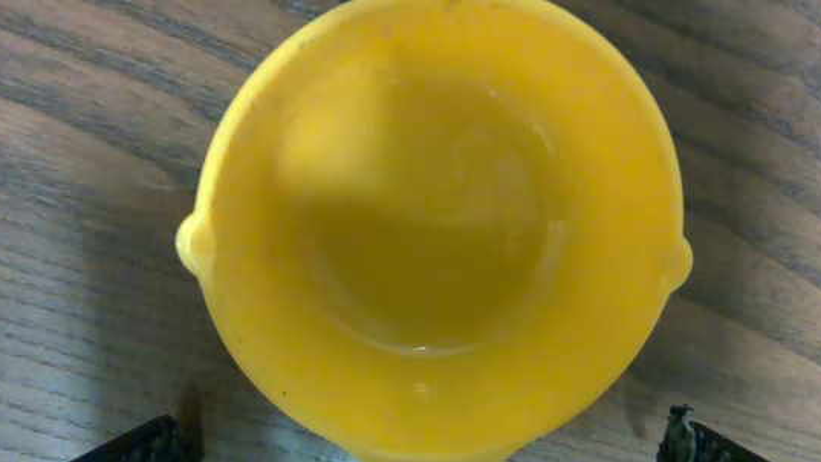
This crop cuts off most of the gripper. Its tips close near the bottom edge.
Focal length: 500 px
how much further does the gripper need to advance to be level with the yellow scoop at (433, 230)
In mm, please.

Approximately 17 mm

